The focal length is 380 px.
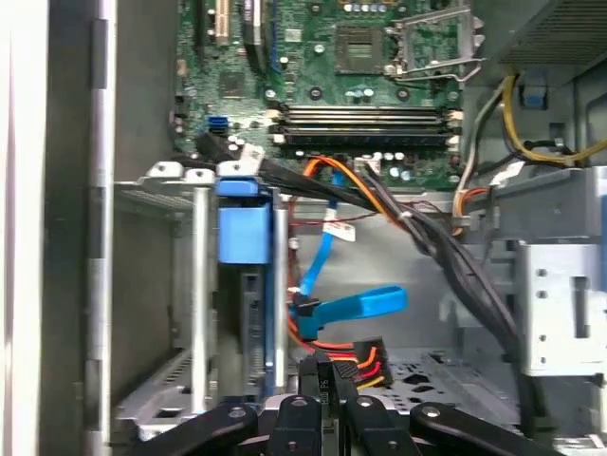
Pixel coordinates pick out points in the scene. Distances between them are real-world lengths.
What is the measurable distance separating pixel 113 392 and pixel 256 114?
231 millimetres

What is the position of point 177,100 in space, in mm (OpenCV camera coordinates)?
(-103, -110, 313)

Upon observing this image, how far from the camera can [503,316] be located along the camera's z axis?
0.209 metres

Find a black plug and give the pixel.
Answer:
[363, 356]

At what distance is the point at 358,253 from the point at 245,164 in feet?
0.600

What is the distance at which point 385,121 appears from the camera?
311 millimetres

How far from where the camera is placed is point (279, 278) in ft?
0.614

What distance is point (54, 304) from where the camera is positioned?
6.25 inches

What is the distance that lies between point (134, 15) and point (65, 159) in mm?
105

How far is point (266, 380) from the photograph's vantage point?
0.183 m

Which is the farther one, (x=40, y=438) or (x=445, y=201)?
(x=445, y=201)

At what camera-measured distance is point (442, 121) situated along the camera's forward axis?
0.311m

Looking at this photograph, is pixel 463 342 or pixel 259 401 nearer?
pixel 259 401

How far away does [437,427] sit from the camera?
0.103 m

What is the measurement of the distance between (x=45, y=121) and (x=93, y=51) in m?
0.037

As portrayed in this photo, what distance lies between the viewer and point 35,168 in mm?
337

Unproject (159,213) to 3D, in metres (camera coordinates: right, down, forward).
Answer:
(-0.110, -0.015, 0.293)

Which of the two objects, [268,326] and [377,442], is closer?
[377,442]
